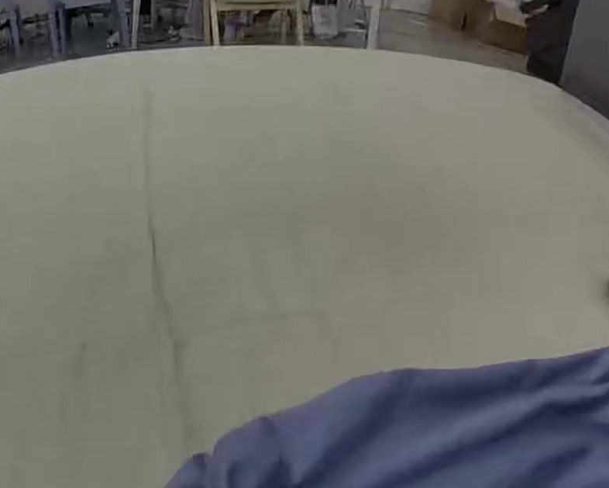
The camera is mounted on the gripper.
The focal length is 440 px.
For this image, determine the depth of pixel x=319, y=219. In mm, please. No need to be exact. 427
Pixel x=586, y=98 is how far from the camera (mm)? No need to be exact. 1058
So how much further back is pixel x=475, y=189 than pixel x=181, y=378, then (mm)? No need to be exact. 254
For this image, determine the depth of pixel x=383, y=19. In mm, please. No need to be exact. 4789
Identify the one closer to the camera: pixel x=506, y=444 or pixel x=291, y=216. pixel x=506, y=444
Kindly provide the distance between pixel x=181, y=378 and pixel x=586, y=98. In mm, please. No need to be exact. 1282
